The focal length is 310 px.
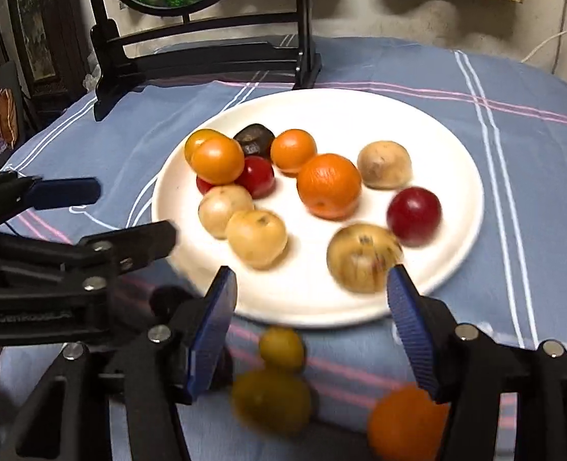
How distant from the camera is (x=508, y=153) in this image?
0.237 meters

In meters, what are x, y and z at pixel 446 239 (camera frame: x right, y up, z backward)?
(0.109, -0.008, -0.191)

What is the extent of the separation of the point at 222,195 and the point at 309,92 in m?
0.169

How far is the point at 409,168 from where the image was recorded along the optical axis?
23.1 cm

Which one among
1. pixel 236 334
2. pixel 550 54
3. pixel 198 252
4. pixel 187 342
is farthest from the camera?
pixel 550 54

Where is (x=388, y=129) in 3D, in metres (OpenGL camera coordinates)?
(0.100, 0.096, -0.276)

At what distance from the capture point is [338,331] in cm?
18.0

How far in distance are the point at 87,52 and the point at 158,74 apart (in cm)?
123.5

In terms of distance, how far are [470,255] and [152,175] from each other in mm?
287

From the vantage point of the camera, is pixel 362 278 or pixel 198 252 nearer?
pixel 362 278

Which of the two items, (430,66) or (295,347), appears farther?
(430,66)

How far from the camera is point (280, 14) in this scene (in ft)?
1.051

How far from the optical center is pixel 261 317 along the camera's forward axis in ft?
0.520

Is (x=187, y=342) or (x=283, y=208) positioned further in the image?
(x=283, y=208)

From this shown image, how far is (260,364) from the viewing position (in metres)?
0.175

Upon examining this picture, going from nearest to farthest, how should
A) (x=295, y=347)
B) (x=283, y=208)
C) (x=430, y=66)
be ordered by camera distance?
(x=295, y=347), (x=283, y=208), (x=430, y=66)

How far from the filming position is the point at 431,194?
0.185 metres

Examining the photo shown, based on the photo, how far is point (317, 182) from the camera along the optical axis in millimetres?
207

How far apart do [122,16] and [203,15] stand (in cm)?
46.5

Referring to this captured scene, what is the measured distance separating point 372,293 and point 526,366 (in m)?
0.112

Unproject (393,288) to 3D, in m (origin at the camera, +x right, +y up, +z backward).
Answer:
(0.041, -0.023, -0.114)

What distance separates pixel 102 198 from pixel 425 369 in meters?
0.321

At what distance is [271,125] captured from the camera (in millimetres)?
307
